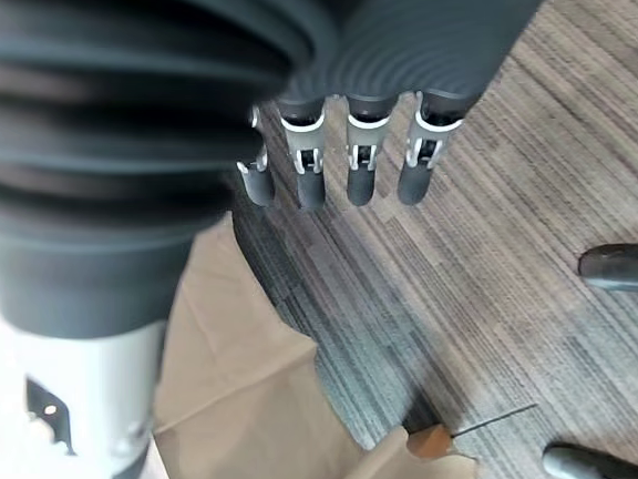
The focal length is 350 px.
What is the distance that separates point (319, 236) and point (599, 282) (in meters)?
0.473

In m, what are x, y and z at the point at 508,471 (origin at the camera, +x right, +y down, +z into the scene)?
(0.310, 0.379, 0.558)

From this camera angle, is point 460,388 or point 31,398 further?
point 460,388

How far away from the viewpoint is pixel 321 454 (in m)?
0.416

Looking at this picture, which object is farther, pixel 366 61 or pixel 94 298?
pixel 366 61

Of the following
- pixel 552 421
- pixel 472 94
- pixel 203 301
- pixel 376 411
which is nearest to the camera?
pixel 472 94

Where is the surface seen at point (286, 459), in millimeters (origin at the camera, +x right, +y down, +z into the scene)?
(-36, 249, 380)

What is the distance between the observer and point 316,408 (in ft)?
1.523

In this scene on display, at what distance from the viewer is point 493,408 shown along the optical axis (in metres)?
0.573

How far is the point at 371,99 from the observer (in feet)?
0.395

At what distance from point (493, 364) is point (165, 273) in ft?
2.082

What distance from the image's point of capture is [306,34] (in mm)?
62

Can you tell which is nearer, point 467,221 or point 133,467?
point 133,467

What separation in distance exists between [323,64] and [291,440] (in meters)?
0.424

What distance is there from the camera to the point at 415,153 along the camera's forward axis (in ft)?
0.519

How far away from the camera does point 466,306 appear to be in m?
0.601

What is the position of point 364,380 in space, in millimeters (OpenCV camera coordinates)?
(96, 294, 709)

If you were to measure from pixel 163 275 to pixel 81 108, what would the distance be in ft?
0.102

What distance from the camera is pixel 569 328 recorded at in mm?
528

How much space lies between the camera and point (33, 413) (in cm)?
6.2

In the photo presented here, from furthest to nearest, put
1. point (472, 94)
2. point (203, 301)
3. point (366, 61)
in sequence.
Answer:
1. point (203, 301)
2. point (472, 94)
3. point (366, 61)

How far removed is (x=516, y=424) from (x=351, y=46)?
66.6 centimetres

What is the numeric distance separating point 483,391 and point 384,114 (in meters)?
0.598
